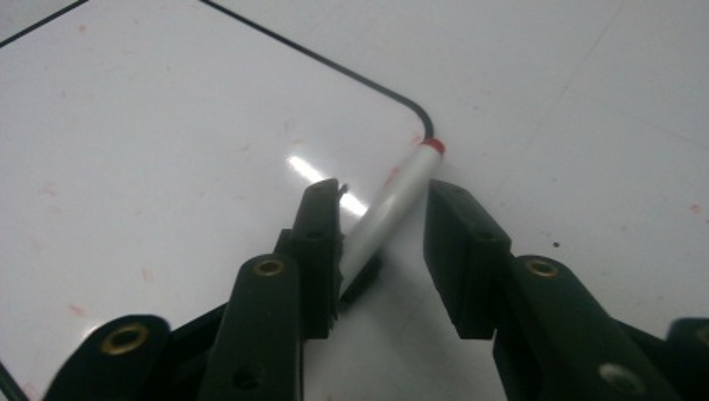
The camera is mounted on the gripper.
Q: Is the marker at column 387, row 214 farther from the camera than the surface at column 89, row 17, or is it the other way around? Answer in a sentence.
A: Between the marker at column 387, row 214 and the surface at column 89, row 17, the one lying at greater depth is the surface at column 89, row 17.
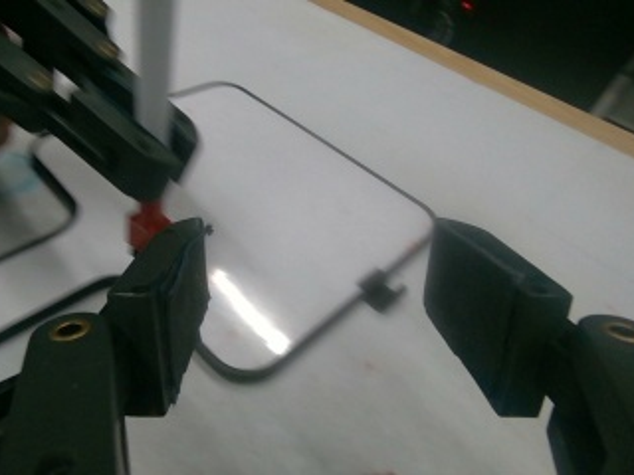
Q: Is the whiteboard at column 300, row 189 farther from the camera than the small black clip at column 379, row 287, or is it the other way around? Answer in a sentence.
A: Between the whiteboard at column 300, row 189 and the small black clip at column 379, row 287, the one lying at greater depth is the whiteboard.
